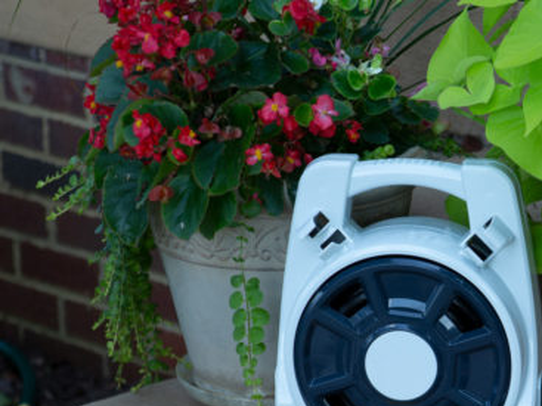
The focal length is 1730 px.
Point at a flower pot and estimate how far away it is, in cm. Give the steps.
Position in the image: (214, 293)
Edge pixels: (179, 378), (395, 186)
Span in the image = sqrt((395 - 179)**2 + (378 - 186)**2) = 289 px
Physical span ~ 33.6 cm
Distance from the camera = focal length * physical span / span in the image = 1730 * 33.6 / 289 = 201.1 cm
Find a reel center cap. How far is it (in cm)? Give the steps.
Position in the image: (400, 365)
Edge pixels: (369, 349), (433, 383)
Span in the image = sqrt((433 - 369)**2 + (383 - 349)**2) = 72 px
Physical span ~ 7.8 cm
Distance from the camera = focal length * physical span / span in the image = 1730 * 7.8 / 72 = 187.4 cm
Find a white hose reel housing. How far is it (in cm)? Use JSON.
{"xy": [409, 329], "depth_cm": 185.2}
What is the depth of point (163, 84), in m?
1.886
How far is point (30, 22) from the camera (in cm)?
285.5
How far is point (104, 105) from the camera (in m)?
1.968
